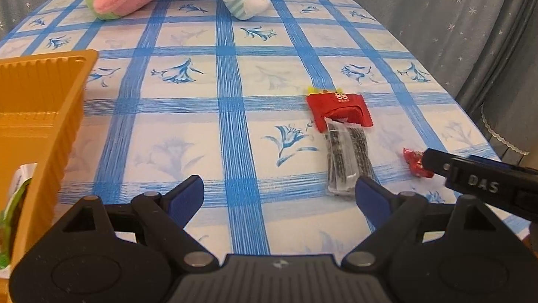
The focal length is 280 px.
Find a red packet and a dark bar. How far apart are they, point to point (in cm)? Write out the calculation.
Red packet: at (340, 109), depth ~ 28.4 cm
Dark bar: at (347, 159), depth ~ 23.9 cm
Gap in the image plane ~ 4.5 cm
Depth gap = 28.4 - 23.9 = 4.5 cm
Distance = sqrt(gap in the image plane**2 + depth gap**2) = sqrt(4.5**2 + 4.5**2) = 6.4 cm
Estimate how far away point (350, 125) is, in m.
0.277
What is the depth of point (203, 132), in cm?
26.4
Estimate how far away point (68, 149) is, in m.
0.201
